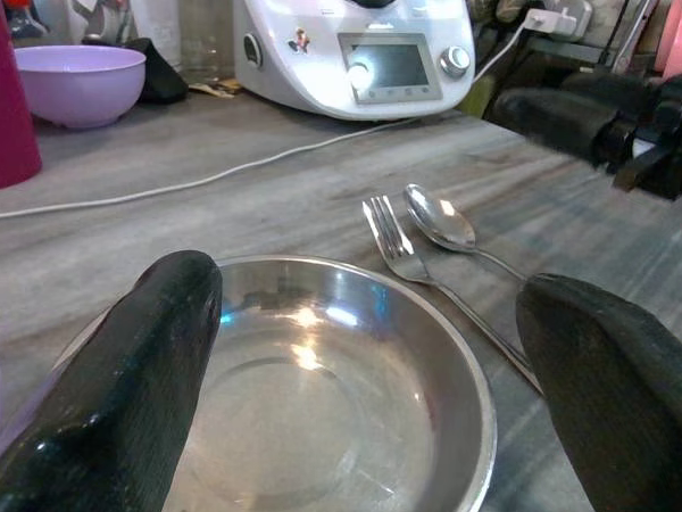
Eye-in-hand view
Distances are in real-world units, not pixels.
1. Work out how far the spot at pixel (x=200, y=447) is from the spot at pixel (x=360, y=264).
around 152 millimetres
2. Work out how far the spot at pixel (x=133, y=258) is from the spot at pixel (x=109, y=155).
around 185 millimetres
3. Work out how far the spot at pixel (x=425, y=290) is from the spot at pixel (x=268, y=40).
around 344 millimetres
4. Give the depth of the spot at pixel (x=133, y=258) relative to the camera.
around 282 millimetres
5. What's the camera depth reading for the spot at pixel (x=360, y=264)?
around 293 millimetres
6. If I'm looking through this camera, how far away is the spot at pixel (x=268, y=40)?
around 477 millimetres
